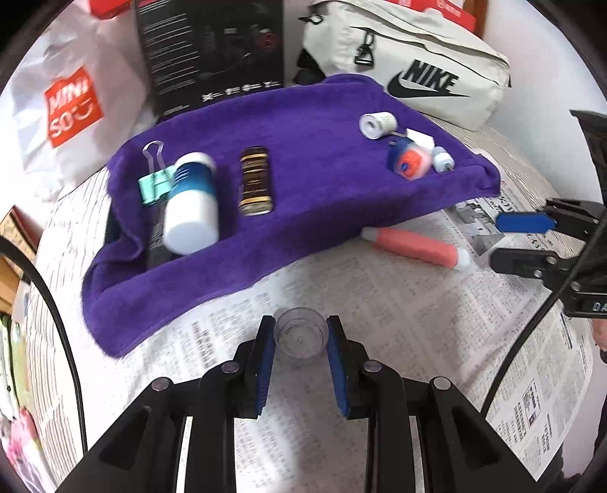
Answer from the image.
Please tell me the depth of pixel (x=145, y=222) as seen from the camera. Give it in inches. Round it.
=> 6 in, roughly.
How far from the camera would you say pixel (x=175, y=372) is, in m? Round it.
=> Maybe 0.12 m.
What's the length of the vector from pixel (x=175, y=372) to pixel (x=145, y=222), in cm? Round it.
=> I'd say 12 cm.
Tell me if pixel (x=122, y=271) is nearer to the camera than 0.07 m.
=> no
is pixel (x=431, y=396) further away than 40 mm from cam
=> yes
